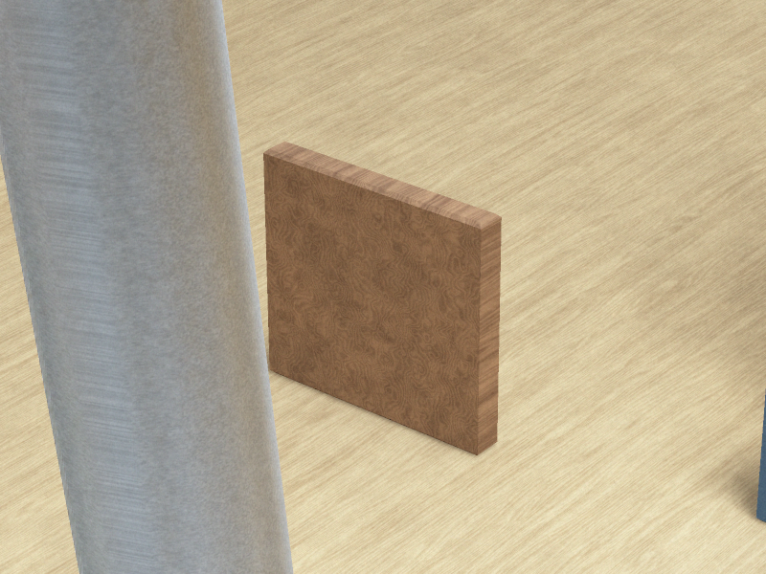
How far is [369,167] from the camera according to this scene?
308.4 cm

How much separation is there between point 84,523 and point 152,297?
0.261 feet

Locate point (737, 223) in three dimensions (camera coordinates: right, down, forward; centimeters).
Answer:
(40.2, -7.2, 295.0)

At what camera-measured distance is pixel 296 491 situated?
245.7cm

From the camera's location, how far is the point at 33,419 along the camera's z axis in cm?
257.6

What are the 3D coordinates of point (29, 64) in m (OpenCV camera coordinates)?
(-0.077, -0.048, 0.565)

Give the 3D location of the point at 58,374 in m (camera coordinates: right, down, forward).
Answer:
(-0.077, 0.021, 0.622)

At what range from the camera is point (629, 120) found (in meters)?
3.201

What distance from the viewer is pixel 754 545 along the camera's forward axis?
7.784 ft

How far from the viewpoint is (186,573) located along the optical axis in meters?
0.647

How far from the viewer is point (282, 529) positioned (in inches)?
26.39

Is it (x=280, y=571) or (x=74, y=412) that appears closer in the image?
(x=74, y=412)

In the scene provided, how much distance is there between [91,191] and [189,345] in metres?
0.050

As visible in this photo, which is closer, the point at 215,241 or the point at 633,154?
the point at 215,241

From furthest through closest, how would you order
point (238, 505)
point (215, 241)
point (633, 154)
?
1. point (633, 154)
2. point (238, 505)
3. point (215, 241)

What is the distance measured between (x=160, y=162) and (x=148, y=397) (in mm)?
64

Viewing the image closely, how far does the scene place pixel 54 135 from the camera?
1.886 ft

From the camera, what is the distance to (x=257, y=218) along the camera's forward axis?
9.733 ft

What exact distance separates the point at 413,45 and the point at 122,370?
111.24 inches

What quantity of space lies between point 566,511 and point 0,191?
92.2 centimetres

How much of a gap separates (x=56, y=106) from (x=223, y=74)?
4.2 cm

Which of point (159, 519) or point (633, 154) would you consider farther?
point (633, 154)

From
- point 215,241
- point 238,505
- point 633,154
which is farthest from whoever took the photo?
point 633,154
